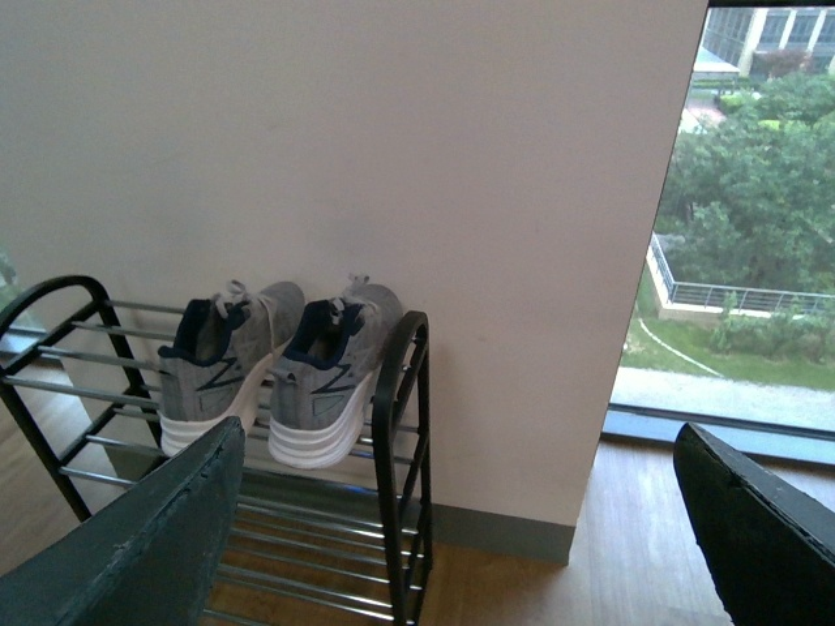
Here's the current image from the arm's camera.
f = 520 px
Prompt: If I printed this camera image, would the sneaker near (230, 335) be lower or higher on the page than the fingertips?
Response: higher

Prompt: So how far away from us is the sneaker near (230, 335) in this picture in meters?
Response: 0.505

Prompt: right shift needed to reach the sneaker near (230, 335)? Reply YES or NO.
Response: NO

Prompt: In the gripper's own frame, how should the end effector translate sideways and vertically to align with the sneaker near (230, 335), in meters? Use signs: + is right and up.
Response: (-0.192, -0.197)

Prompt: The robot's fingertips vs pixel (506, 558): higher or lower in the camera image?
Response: higher

